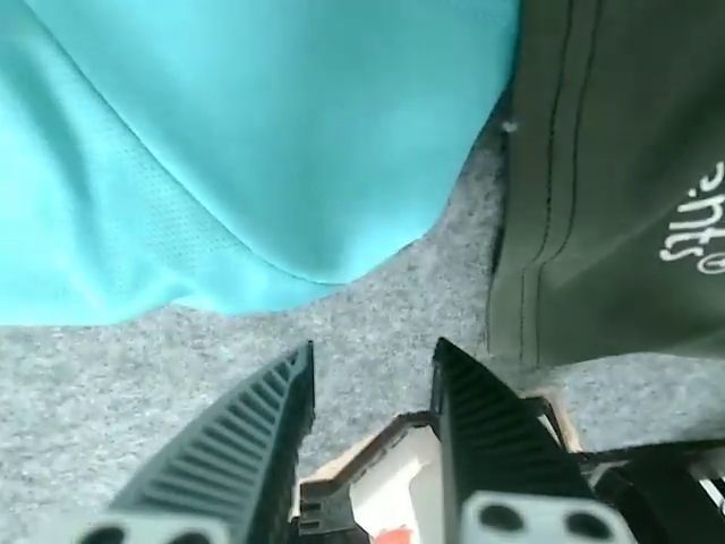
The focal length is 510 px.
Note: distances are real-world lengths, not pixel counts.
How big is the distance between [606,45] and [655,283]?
0.10 metres

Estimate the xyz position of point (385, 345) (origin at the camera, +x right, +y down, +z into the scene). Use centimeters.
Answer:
(0.9, 2.6, 18.7)

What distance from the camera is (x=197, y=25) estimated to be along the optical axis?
0.362ft

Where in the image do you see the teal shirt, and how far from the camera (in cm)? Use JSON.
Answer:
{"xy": [228, 136], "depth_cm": 12.1}

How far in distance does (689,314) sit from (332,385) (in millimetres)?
143

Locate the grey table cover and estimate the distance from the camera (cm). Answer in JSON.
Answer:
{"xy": [385, 307], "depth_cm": 17.7}

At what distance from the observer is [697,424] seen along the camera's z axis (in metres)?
0.27

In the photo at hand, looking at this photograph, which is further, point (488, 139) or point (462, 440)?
point (488, 139)

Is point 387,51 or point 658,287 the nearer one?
point 387,51

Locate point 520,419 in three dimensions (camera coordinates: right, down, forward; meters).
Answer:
(0.031, 0.028, 0.099)

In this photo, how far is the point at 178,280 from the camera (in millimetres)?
126

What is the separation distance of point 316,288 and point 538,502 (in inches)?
3.30

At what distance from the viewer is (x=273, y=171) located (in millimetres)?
125

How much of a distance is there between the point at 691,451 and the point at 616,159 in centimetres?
21.6

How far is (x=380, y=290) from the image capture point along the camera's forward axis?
0.17 metres

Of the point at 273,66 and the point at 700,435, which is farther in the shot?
the point at 700,435

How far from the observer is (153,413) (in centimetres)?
19.3

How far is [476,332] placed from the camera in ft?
0.63

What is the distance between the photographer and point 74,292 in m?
0.13
